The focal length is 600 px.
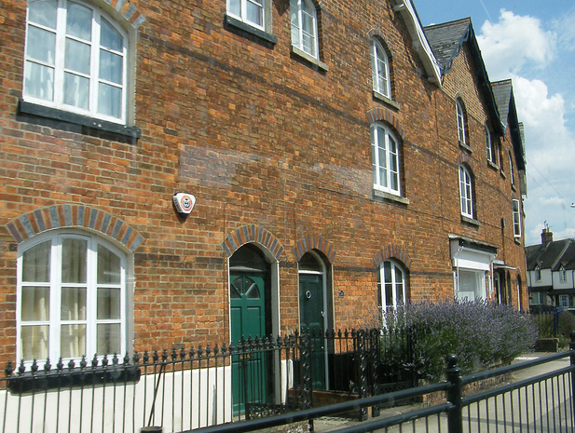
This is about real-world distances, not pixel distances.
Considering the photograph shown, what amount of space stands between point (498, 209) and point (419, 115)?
8.13 m

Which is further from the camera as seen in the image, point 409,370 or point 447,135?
point 447,135

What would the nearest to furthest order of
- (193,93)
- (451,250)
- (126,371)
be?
(126,371)
(193,93)
(451,250)

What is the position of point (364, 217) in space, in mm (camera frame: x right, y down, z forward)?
(1611, 19, 12530)

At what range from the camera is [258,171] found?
998 cm

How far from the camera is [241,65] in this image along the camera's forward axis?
9.88 m

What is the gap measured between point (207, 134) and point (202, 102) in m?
0.48

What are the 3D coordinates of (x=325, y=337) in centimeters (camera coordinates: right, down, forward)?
(58, 183, 910)

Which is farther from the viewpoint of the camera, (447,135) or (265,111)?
(447,135)

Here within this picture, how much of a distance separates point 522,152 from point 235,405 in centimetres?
2392

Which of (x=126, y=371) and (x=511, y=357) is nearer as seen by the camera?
(x=126, y=371)

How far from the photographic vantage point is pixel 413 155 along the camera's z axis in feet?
48.6

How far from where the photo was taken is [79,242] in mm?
7580

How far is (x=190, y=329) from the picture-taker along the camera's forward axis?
845cm

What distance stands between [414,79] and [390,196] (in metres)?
3.78

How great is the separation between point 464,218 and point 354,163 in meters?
6.54

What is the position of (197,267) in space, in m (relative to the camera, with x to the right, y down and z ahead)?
(-1.29, 0.73, 8.67)

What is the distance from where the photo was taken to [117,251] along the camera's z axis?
7913 millimetres

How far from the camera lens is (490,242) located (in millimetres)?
20353

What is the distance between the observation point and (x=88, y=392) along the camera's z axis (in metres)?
7.11

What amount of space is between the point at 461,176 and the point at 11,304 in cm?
1466

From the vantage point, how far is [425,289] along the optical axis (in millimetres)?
14505

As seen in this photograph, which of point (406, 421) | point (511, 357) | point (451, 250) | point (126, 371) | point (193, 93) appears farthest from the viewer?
point (451, 250)
